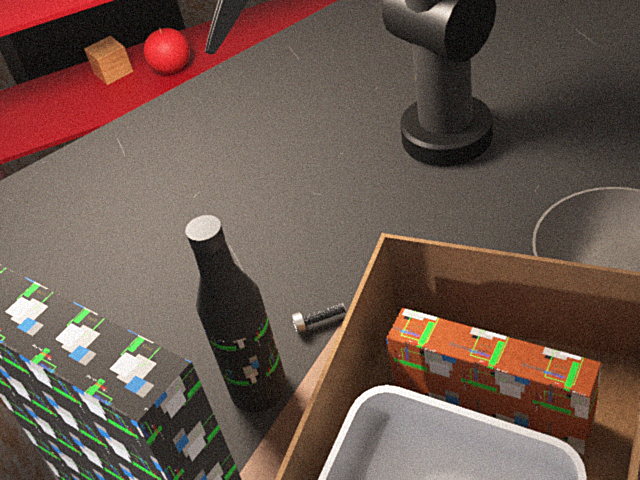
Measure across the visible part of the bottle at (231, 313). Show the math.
Real size ≈ 5.7 cm
Edge pixels: (202, 325), (262, 302)
Size in the image = √((262 - 202)² + (325 - 302)²) = 64 px
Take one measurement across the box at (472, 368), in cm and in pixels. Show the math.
Real size ≈ 19.0 cm
Edge pixels: (387, 340), (595, 409)
Size in the image = √((595 - 387)² + (409 - 340)²) = 219 px
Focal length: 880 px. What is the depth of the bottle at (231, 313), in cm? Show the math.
Distance = focal length · real size / size in the image = 880 · 5.7 / 64 = 78.4 cm
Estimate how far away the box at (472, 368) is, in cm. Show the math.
Distance = focal length · real size / size in the image = 880 · 19.0 / 219 = 76.3 cm
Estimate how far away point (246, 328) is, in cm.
79.0
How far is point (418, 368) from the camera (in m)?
0.810
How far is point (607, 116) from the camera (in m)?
1.111
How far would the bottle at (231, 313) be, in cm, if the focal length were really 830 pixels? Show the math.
Distance = focal length · real size / size in the image = 830 · 5.7 / 64 = 73.9 cm
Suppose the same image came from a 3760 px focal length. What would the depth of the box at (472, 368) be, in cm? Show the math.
Distance = focal length · real size / size in the image = 3760 · 19.0 / 219 = 326.2 cm
